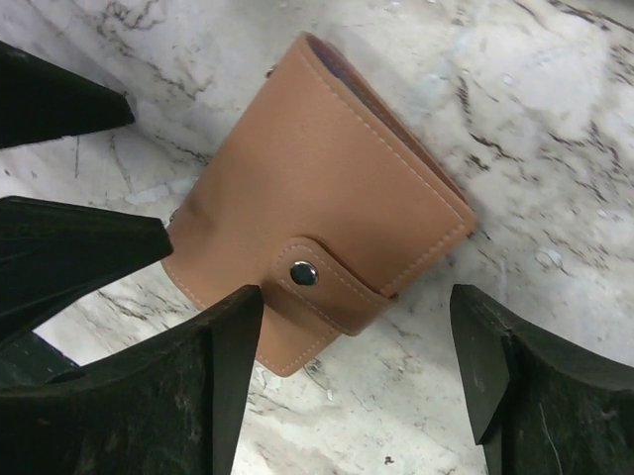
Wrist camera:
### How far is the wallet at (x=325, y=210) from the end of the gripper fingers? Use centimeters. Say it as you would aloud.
Three centimetres

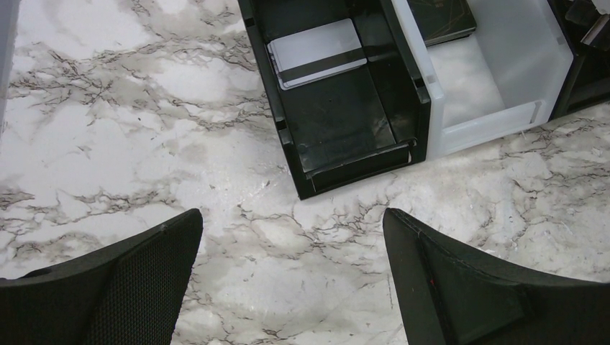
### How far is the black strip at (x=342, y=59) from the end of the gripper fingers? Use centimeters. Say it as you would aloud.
Twenty-two centimetres

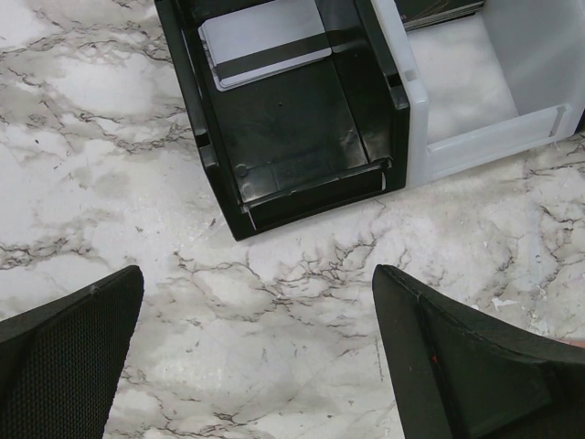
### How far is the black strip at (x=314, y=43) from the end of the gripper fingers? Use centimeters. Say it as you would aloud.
Twenty-two centimetres

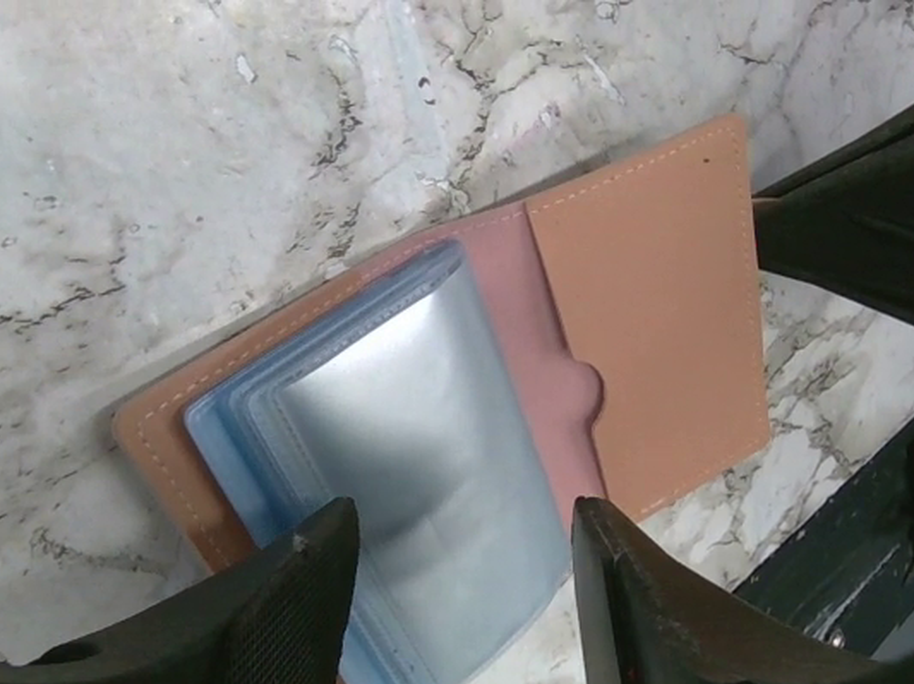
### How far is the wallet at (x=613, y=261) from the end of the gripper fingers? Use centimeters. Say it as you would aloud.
Seven centimetres

